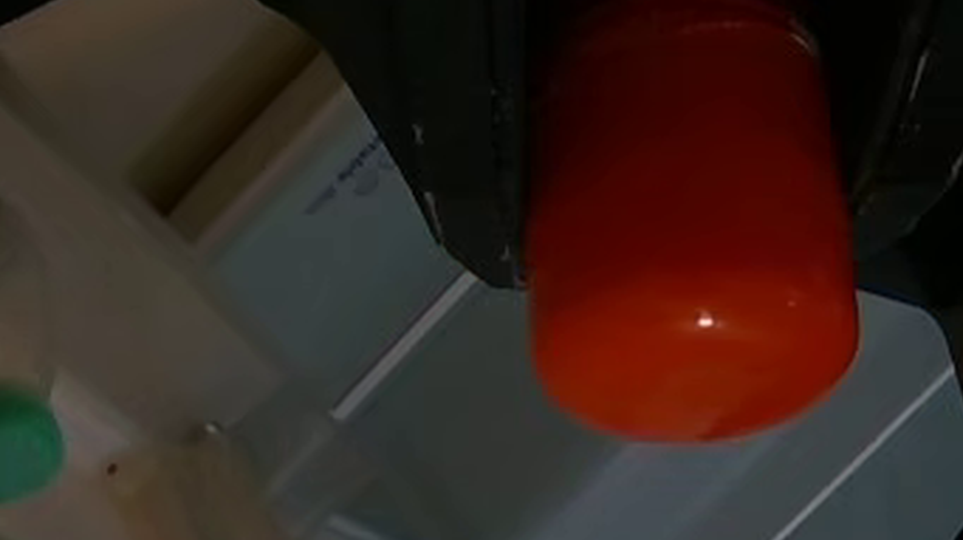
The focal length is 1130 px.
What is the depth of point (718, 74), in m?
0.08
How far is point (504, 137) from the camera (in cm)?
7.5
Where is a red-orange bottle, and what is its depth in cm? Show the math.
Pixel: (687, 224)
Opposite edges: (535, 145), (828, 122)
Apparent span = sqrt((828 - 535)^2 + (145 - 122)^2) = 294 px
Actual span: about 2.1 cm
Distance = focal length * actual span / apparent span = 1130 * 2.1 / 294 = 8.1 cm
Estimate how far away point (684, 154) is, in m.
0.08
